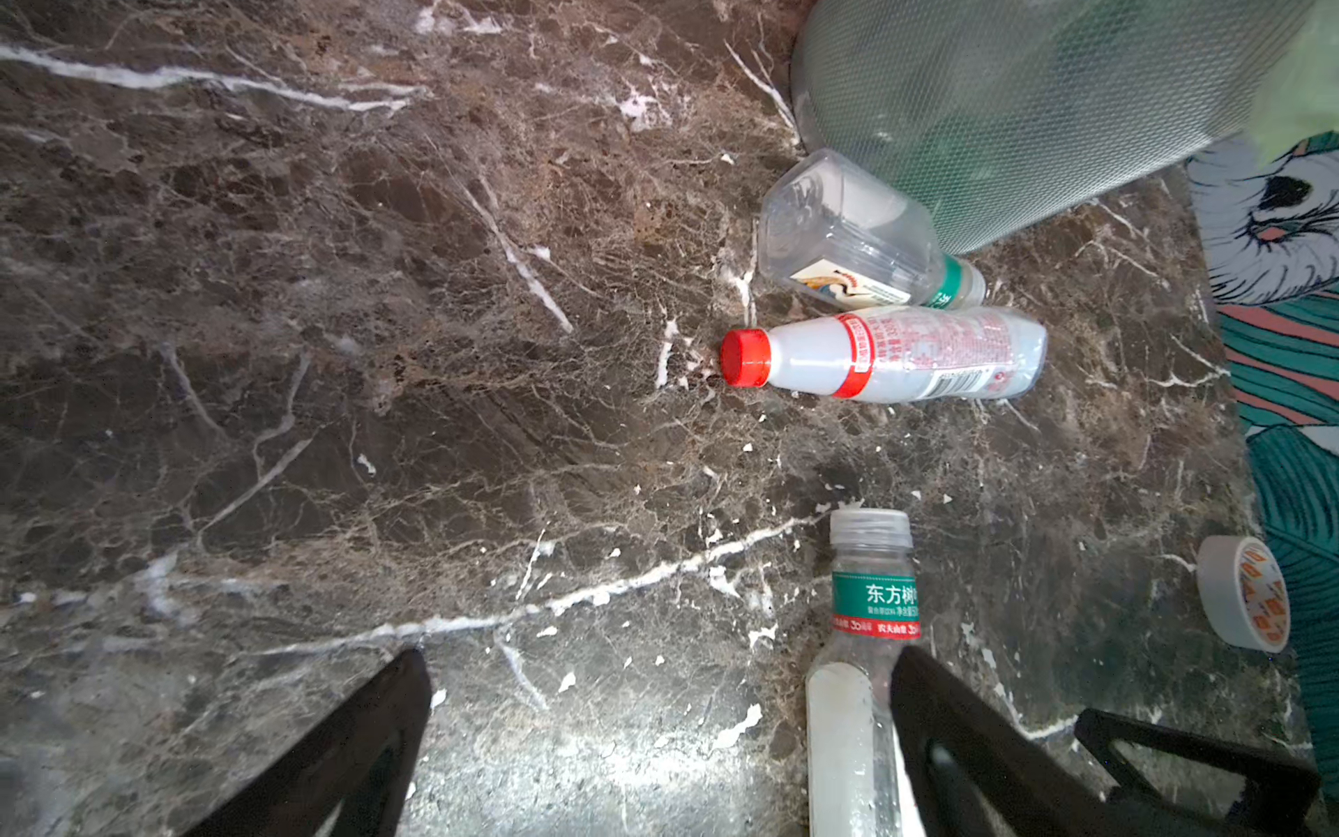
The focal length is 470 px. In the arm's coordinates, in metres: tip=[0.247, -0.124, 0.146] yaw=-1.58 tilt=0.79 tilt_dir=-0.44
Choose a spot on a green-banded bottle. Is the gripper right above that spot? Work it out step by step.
Green-banded bottle: pixel (872, 593)
Where the gripper would land: (537, 591)
Gap right in the image ≈ 0.157 m
Gap up in the image ≈ -0.006 m
Image right, in the arm's axes = (cos(yaw), sin(yaw)) = (cos(-1.58), sin(-1.58)) = (-0.009, -1.000)
Image up, in the arm's axes = (-sin(yaw), cos(yaw)) = (1.000, -0.009)
Move = gap right · image right + gap up · image up = 0.157 · (-0.009, -1.000) + (-0.006) · (1.000, -0.009) = (-0.007, -0.157) m
New position = tip + move = (0.247, -0.124) + (-0.007, -0.157) = (0.240, -0.281) m
Length of the move = √((-0.007)² + (-0.157)²) = 0.157 m
Lined up (within 0.02 m)? 0.157 ≥ 0.02, so no
